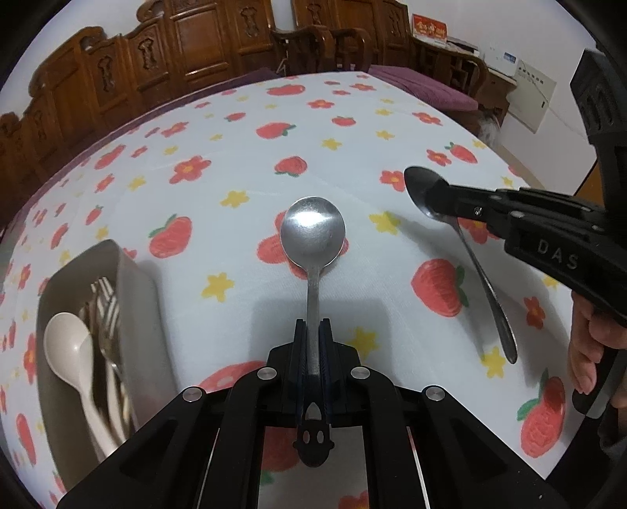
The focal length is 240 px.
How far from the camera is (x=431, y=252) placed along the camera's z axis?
18.6 centimetres

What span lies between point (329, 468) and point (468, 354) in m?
0.124

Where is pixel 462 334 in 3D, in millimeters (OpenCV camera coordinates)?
(111, 51, 149)

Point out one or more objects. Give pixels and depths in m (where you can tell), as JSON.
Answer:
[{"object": "white plastic spoon", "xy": [69, 345]}, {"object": "large steel spoon", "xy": [312, 231], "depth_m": 0.154}, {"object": "grey rectangular container", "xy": [133, 290], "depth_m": 0.128}]

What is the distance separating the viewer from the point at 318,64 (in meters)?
0.524

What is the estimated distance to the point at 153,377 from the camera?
110 millimetres

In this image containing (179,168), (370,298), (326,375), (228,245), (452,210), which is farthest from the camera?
(179,168)

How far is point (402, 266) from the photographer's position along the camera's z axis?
179 mm

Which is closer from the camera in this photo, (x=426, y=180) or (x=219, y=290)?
(x=426, y=180)

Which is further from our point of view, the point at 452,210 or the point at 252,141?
the point at 252,141

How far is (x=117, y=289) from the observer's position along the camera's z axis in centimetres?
11.0

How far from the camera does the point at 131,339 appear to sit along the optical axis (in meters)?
0.105

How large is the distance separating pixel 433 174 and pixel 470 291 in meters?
0.099

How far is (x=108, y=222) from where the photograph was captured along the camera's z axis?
0.705 feet

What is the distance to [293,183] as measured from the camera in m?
0.229

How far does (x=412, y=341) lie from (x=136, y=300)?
0.188 m

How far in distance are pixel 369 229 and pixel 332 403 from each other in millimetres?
155

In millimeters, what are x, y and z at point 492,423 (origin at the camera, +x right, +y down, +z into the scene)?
(132, 116, 111)
